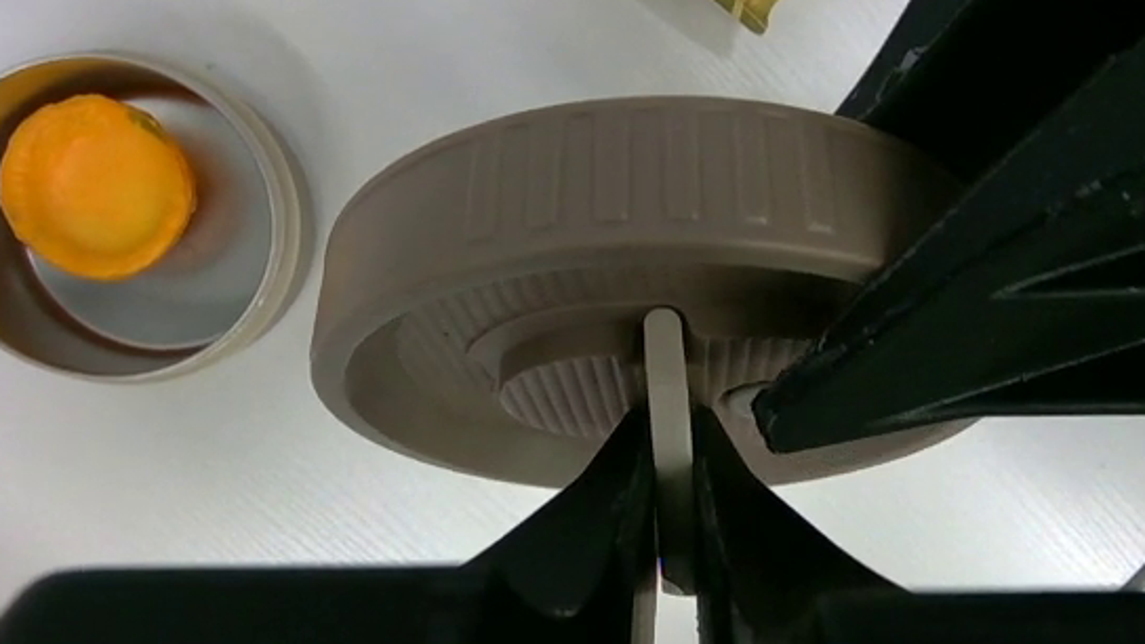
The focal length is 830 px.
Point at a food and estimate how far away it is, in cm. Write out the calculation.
Pixel: (95, 179)
Edges: (33, 248), (156, 125)
Span in the image = sqrt((156 - 33)^2 + (248 - 125)^2) = 174 px
Actual span ≈ 6.2 cm
Depth = focal length * actual span / span in the image = 830 * 6.2 / 174 = 29.6 cm
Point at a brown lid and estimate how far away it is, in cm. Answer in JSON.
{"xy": [497, 270], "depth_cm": 9.4}
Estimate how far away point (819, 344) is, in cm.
10.3
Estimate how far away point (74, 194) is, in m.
0.29
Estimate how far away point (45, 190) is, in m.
0.29
